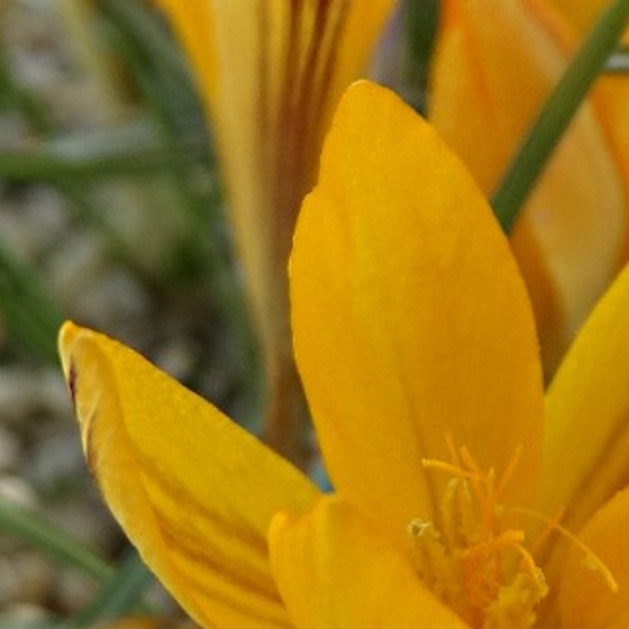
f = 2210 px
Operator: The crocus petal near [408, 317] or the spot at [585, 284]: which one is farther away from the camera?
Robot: Of the crocus petal near [408, 317] and the spot at [585, 284], the one with the larger depth is the spot at [585, 284].
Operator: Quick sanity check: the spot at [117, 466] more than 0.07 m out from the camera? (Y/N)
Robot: Y
